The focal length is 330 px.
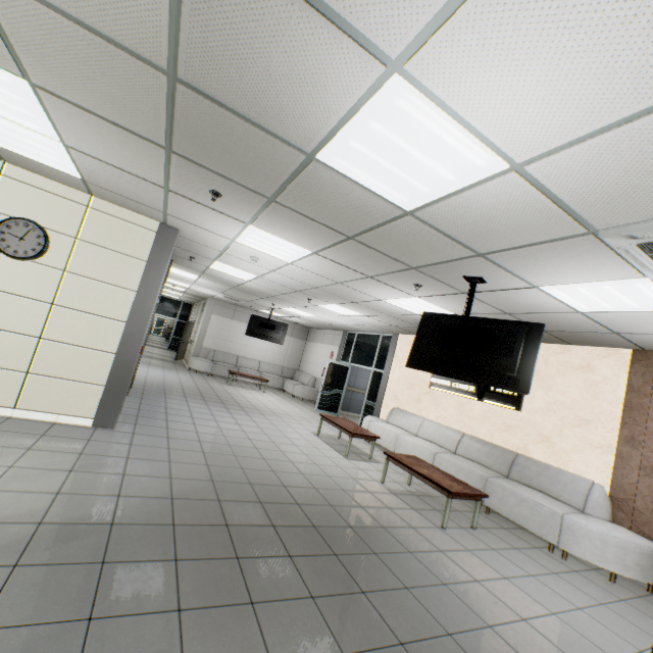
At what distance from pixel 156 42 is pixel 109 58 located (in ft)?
1.53

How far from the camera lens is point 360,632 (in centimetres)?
237

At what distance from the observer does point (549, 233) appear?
2660mm

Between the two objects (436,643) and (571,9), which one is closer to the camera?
(571,9)

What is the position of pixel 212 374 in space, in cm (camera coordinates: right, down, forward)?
(-482, 205, 1383)

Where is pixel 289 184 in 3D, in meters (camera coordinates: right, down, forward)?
(-0.34, -1.31, 3.01)

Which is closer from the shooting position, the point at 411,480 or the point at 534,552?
the point at 534,552

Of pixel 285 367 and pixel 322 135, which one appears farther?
pixel 285 367

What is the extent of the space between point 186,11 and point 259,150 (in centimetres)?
101

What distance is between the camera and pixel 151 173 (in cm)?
354

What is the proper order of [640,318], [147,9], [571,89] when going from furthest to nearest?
[640,318] → [147,9] → [571,89]

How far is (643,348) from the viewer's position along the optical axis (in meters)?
5.11

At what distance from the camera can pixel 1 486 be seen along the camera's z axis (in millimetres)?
2926

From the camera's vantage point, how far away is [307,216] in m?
3.60

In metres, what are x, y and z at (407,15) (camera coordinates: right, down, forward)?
(0.34, -1.30, 1.37)

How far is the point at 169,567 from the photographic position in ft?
8.18

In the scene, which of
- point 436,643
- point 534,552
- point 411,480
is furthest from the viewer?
point 411,480

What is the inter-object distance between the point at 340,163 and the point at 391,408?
27.5 feet

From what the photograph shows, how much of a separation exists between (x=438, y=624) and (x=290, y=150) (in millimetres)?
3948

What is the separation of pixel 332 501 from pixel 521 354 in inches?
122

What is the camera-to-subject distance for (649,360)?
5039 millimetres

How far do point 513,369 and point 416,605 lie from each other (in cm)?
249

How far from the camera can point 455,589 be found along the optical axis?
3.21m
